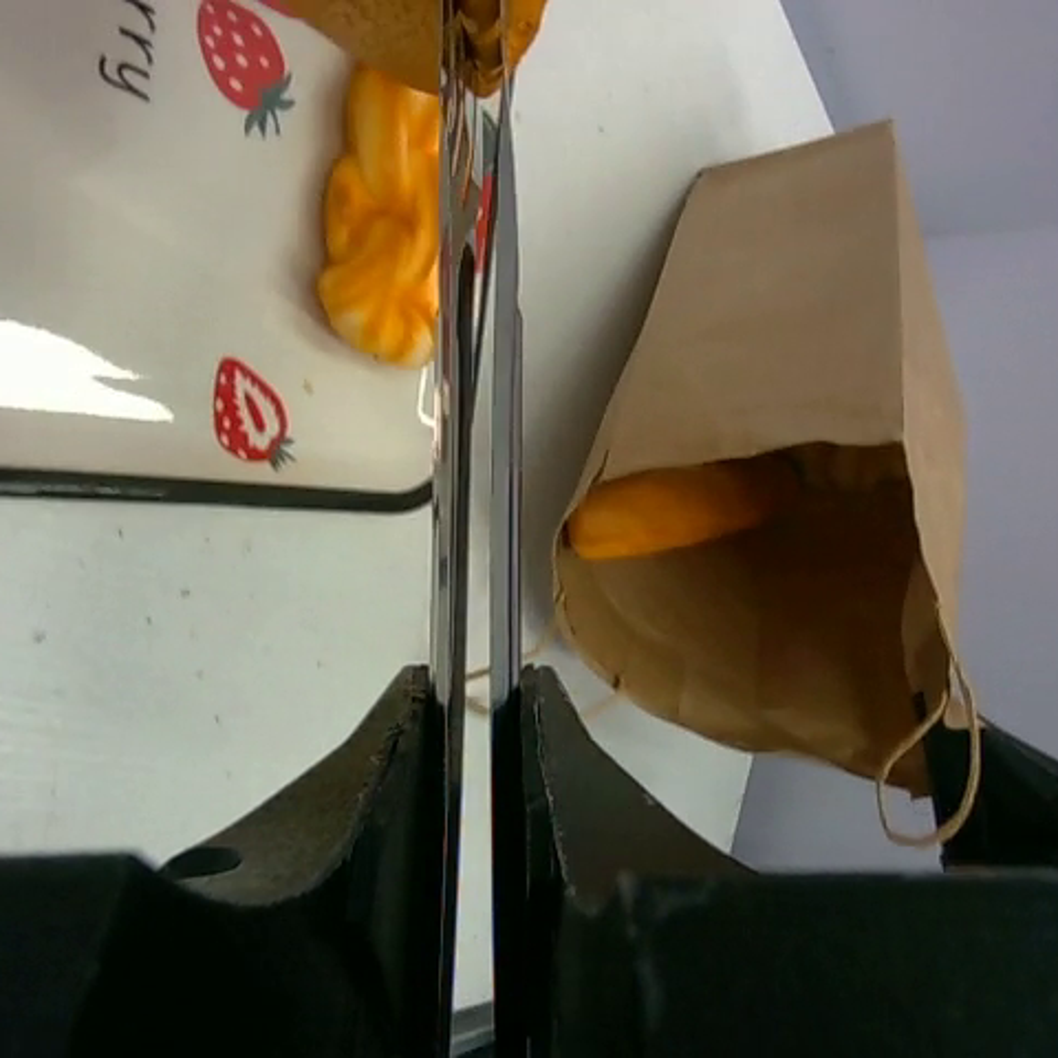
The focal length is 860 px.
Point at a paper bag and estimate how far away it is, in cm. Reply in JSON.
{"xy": [794, 633], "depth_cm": 55.1}
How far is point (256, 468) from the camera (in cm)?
31.6
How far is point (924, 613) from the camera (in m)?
0.46
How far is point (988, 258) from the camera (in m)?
0.85
